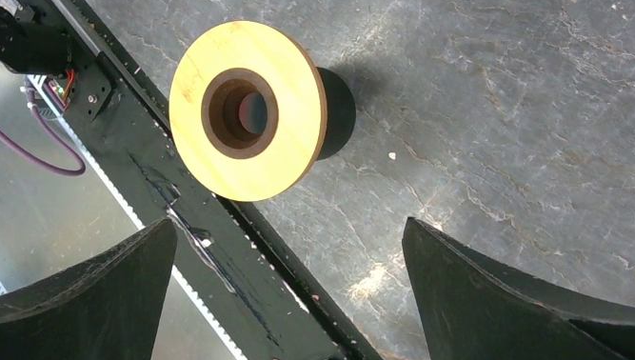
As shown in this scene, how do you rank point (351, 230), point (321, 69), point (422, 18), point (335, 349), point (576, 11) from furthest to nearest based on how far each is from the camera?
point (335, 349) > point (351, 230) > point (321, 69) > point (422, 18) > point (576, 11)

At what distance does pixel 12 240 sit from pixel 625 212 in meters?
0.804

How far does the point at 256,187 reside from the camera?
27.8cm

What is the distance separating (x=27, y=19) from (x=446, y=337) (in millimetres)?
647

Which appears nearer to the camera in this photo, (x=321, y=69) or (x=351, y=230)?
(x=321, y=69)

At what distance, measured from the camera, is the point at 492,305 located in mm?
86

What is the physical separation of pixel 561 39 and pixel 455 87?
0.267 feet

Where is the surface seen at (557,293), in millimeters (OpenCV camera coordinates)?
(48, 23, 85)

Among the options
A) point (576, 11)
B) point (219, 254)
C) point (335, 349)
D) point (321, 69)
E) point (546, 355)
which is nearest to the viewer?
point (546, 355)

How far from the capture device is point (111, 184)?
0.528m

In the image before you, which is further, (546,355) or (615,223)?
(615,223)

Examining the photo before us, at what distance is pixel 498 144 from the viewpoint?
35.1cm

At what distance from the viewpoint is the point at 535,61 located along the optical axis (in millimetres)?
331

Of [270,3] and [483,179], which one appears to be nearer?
[483,179]

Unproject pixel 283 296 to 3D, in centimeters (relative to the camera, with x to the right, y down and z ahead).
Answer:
(-3.9, 13.0, 45.8)

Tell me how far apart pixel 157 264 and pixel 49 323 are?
57mm

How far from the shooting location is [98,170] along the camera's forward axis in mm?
535

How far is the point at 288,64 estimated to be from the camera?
255 mm

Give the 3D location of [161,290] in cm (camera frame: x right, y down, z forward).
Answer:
(-5.2, 3.6, 13.3)

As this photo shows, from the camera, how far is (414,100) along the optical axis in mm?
370

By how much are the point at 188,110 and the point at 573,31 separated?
11.54 inches

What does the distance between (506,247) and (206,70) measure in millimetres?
287

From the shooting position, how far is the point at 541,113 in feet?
1.101
